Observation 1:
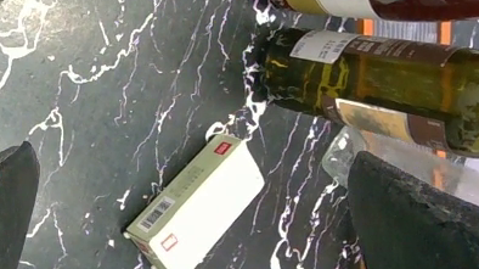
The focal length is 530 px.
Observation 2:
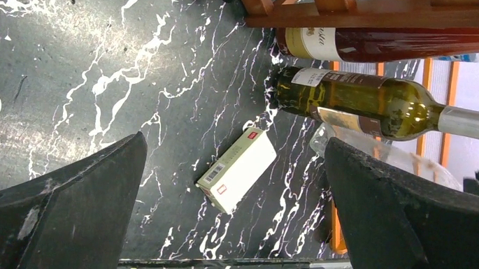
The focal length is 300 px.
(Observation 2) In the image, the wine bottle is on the right.
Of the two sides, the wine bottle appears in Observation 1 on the right.
